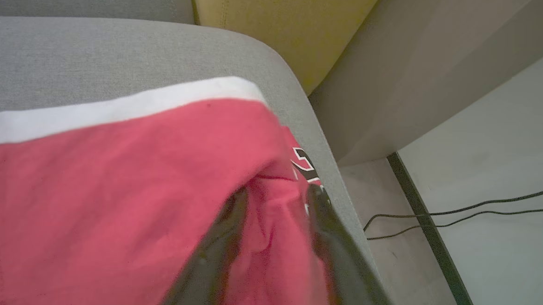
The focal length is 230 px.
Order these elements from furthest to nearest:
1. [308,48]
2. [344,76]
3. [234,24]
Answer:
[344,76], [308,48], [234,24]

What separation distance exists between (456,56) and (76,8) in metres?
0.549

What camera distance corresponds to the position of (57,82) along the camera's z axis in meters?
0.194

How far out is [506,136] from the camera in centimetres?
49.2

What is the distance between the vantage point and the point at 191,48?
27.8cm

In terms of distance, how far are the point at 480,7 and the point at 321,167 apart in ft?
1.079

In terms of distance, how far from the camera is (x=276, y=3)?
14.65 inches

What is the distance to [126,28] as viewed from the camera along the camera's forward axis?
0.263m

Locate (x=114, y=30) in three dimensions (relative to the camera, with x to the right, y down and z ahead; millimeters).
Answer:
(-169, -132, 255)

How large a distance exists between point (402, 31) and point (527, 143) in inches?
14.64

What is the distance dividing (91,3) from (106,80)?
0.207 meters

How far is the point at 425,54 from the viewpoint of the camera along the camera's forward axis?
38.7 cm

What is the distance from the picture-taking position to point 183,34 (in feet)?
0.950

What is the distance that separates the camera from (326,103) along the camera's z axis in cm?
62.7

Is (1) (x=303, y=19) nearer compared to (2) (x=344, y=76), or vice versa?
(1) (x=303, y=19)

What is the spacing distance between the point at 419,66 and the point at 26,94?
20.08 inches

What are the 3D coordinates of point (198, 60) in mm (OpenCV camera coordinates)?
(-82, -103, 268)

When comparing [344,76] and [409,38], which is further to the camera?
[344,76]

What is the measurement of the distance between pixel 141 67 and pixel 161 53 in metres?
0.032

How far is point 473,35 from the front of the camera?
12.80 inches

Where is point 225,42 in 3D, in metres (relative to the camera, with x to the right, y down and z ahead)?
(-0.059, -0.141, 0.307)

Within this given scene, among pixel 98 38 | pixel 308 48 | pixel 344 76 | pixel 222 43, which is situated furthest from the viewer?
pixel 344 76

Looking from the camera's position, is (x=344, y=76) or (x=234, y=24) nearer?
(x=234, y=24)
